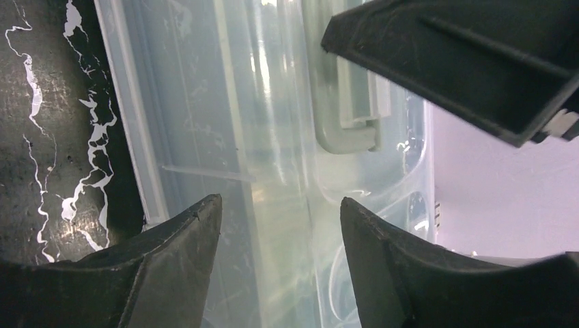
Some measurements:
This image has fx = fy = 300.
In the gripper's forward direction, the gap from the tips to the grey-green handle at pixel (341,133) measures 0.038 m.
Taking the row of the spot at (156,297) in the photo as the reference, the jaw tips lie above it.
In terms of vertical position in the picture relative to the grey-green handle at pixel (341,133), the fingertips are further down.
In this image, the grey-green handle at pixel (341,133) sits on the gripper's right.
